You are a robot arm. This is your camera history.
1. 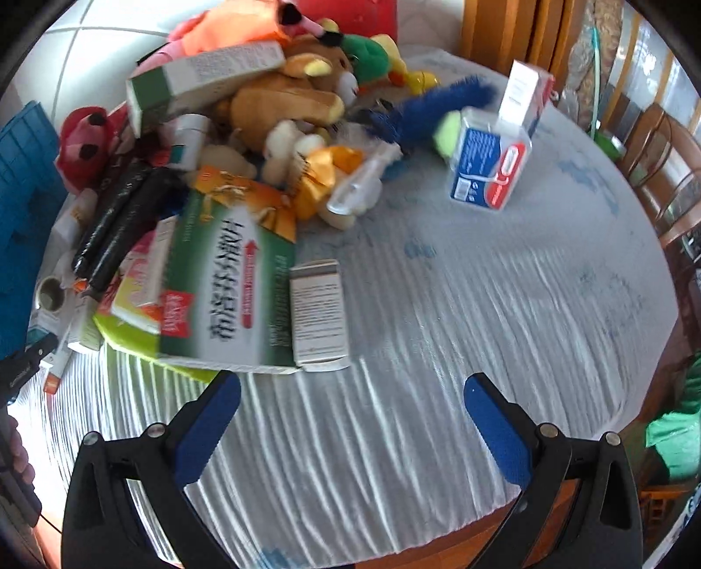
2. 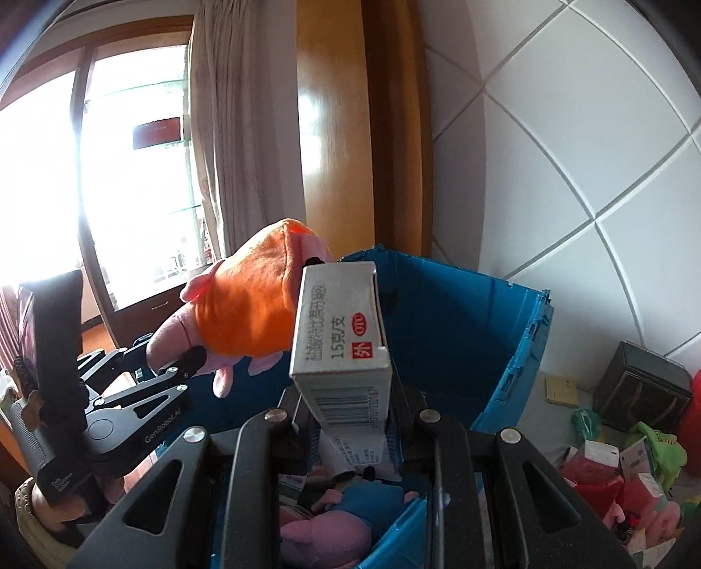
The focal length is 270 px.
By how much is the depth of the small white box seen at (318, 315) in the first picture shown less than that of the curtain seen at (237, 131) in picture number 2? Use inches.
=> 37.0 in.
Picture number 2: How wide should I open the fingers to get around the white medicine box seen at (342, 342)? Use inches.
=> 1.0 in.
